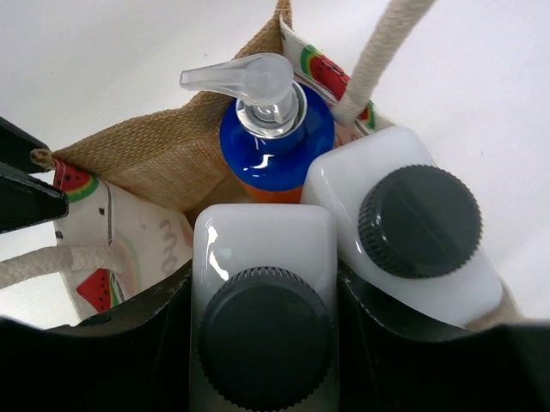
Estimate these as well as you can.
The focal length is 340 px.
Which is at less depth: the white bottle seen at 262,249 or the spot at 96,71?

The white bottle seen at 262,249

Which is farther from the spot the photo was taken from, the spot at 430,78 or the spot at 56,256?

The spot at 430,78

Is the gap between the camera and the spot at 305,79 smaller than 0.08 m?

No

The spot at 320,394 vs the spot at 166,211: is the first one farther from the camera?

No

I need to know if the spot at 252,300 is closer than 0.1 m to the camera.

Yes

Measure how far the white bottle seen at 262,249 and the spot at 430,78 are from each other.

0.271 m

